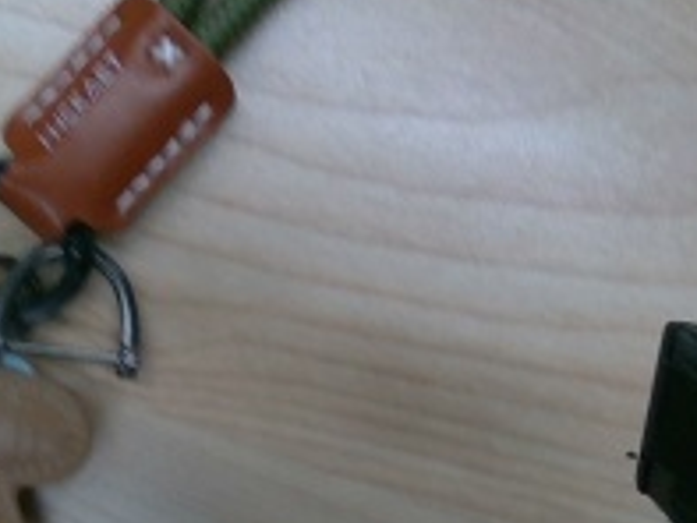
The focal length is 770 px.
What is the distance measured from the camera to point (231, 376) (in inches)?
5.25

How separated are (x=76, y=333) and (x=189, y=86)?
0.05 metres

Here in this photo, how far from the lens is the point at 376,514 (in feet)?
0.46

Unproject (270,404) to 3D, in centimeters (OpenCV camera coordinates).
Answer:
(-1.4, 2.5, 13.5)

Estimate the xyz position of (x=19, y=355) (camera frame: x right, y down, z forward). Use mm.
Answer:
(-55, 15, 122)

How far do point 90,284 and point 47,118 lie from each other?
0.03m

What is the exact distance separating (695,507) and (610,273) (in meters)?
0.06

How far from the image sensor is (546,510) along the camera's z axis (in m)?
0.14

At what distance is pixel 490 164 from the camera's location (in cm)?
13.9

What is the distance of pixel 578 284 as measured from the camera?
0.14 m

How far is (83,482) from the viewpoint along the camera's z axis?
0.13m

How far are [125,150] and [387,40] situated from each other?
0.160ft

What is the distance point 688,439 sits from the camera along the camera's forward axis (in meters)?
0.09

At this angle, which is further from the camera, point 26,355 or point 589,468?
point 589,468

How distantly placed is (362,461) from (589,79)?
77 millimetres

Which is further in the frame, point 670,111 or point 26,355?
point 670,111

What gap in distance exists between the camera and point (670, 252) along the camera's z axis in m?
0.15

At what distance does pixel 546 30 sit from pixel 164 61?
2.59 inches

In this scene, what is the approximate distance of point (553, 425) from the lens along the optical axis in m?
0.14

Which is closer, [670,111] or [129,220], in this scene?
[129,220]

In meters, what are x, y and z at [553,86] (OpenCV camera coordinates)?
(0.034, -0.030, 0.140)
